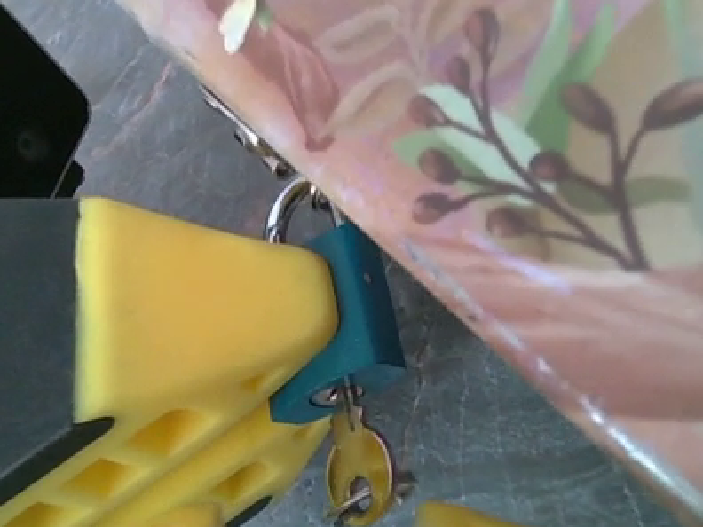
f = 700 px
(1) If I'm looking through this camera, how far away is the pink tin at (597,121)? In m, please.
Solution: 0.056
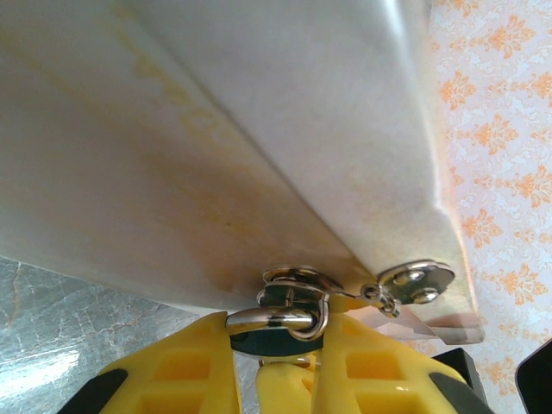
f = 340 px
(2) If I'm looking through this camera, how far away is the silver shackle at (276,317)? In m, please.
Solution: 0.074
